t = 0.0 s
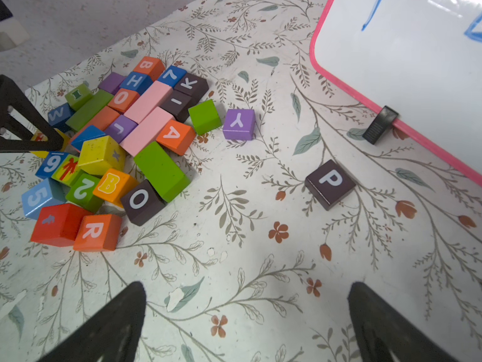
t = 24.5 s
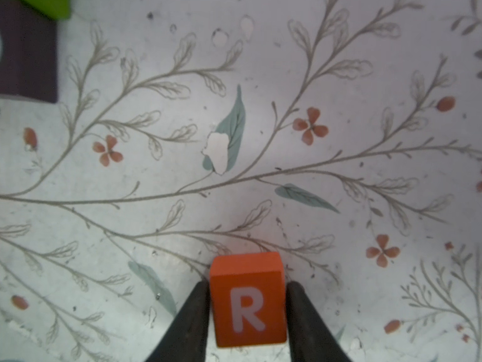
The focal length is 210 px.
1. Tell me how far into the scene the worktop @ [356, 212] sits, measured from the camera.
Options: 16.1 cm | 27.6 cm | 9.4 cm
9.4 cm
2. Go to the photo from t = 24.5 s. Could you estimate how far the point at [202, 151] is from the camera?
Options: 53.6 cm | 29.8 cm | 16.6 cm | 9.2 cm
9.2 cm
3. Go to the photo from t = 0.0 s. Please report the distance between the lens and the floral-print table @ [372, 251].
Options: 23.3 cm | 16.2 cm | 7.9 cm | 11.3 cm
16.2 cm
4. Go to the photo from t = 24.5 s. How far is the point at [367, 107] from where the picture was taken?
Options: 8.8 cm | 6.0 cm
8.8 cm
